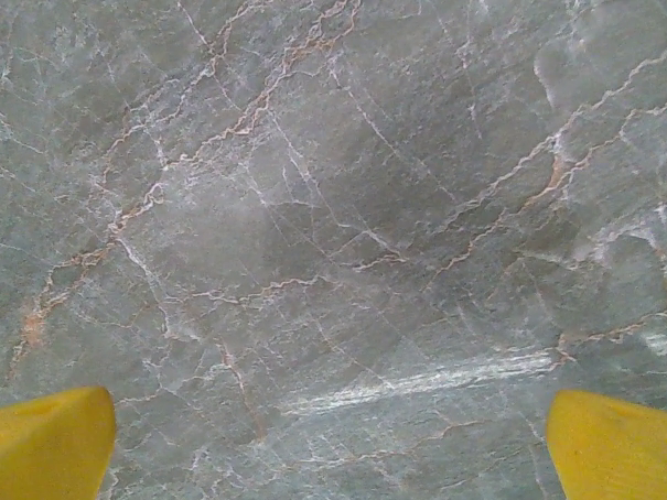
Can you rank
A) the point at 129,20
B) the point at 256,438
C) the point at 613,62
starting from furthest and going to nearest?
the point at 256,438, the point at 129,20, the point at 613,62

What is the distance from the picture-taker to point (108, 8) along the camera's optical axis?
12.5 centimetres

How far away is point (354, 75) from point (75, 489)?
0.113 m

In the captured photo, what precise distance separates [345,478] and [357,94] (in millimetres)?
134

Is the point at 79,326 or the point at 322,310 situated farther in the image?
the point at 79,326

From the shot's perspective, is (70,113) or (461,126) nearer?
(461,126)

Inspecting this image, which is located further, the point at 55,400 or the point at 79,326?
the point at 79,326

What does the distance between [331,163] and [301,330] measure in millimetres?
56

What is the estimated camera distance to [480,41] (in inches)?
4.24

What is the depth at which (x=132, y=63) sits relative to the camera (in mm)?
129

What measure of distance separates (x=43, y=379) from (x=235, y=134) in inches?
5.36

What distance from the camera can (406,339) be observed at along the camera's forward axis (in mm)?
137

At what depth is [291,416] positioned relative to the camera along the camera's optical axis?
0.510ft

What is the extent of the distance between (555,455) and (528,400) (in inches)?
1.72

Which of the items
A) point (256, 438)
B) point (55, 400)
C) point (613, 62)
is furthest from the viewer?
point (256, 438)

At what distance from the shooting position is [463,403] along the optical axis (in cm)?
13.9

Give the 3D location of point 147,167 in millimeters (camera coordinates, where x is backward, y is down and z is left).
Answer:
(-138, -27, 60)

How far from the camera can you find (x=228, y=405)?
0.160 m

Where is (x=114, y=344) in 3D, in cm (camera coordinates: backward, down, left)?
(-16.3, 3.6, 8.4)

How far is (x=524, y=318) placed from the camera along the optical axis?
127 millimetres

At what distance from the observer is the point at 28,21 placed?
132mm

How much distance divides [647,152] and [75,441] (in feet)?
0.470

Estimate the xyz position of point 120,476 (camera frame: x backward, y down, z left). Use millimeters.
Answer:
(-185, 98, 92)
